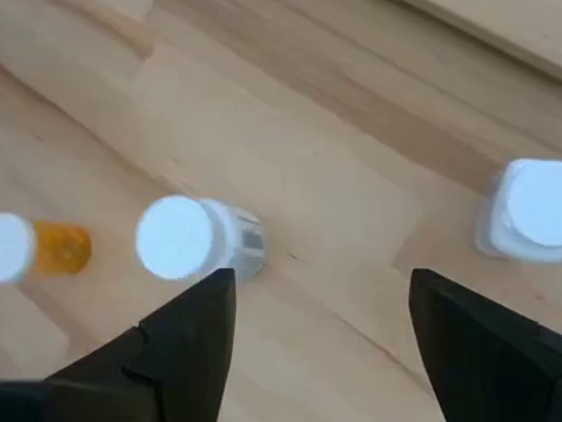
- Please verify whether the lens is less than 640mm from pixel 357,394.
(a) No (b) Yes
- b
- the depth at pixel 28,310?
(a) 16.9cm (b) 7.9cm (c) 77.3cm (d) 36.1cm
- d
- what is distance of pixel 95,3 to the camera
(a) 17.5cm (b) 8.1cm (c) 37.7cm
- c
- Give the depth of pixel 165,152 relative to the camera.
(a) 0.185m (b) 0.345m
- b
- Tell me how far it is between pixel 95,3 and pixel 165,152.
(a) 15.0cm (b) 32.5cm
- a
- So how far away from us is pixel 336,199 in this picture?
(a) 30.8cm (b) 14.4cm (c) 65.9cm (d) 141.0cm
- a
